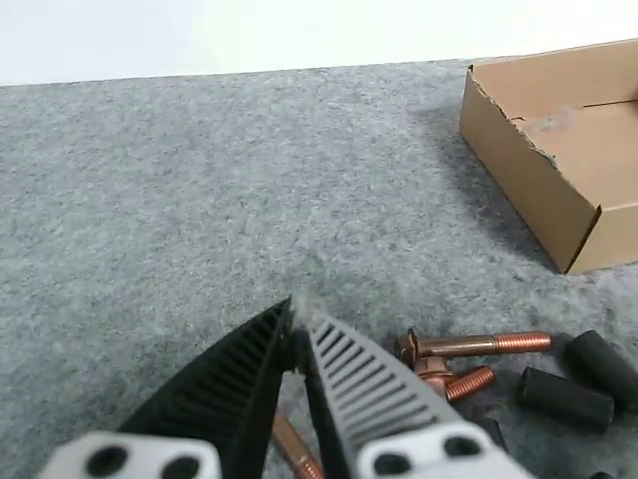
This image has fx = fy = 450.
Prompt: Farther one, the grey tabletop @ (199,200) or the single copper bolt @ (295,451)?
Response: grey tabletop

Prompt: What's the distance to the point at (176,398) from the camera position in millimeters? Leave out the unit.
Response: 91

Prompt: What's the distance from my viewpoint to the point at (58,396) in millimeters? Leave out the unit.
Response: 222

Prompt: The point at (187,434) — depth in millimeters? Leave out the unit.
Response: 81

Prompt: Tell me how far into the scene the point at (374,368) sits, measured from the camera. In millimeters, please. Leave out the unit.
Response: 101

Prompt: Does the point at (312,281) lie farther from the camera than the point at (267,84)?
Response: No

Prompt: Give me the range from the camera to the point at (159,188). In millimeters, please. Leave out the unit.
Response: 334

Prompt: For the log: distance between the grey tabletop @ (199,200) and the single copper bolt @ (295,451) in millimeters? Leave out the unit.
Response: 190

